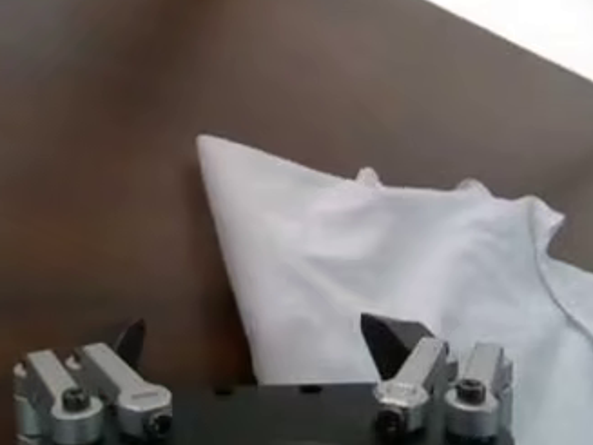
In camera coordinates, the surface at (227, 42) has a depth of 48 centimetres.
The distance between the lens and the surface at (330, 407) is 18 centimetres.
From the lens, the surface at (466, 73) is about 73 centimetres away.
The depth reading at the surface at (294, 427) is 17 centimetres.
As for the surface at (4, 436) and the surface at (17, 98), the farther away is the surface at (17, 98).
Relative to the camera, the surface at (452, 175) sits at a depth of 59 centimetres.
